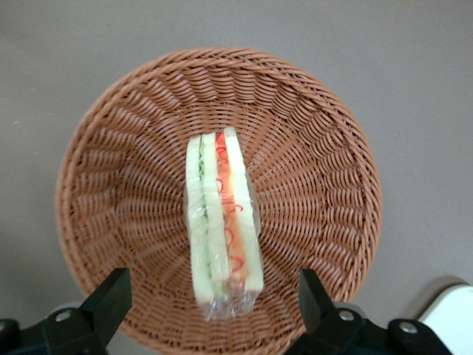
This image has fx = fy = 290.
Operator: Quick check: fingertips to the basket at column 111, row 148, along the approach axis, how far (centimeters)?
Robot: 12.0
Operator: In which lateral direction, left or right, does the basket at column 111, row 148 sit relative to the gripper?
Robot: left
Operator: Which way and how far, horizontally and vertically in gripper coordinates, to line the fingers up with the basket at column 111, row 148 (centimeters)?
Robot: left: 10.8 and up: 6.5
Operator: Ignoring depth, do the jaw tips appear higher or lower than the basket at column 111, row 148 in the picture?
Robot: lower
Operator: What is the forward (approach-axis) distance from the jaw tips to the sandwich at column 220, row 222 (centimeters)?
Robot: 4.7
